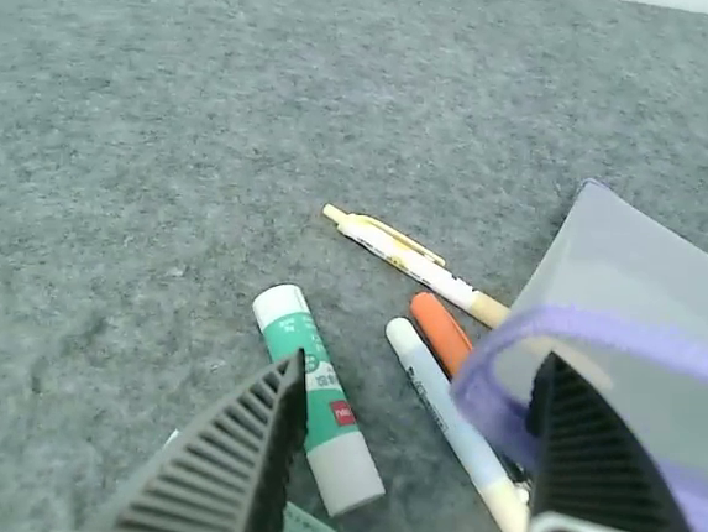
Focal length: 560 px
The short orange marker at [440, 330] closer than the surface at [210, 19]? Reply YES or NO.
YES.
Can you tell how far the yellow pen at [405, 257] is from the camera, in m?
~0.248 meters.
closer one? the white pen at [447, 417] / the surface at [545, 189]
The white pen at [447, 417].
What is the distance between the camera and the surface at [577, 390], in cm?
~11.9 centimeters.
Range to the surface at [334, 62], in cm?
~32.5 centimeters.
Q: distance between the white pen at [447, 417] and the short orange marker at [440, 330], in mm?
~35 millimeters.
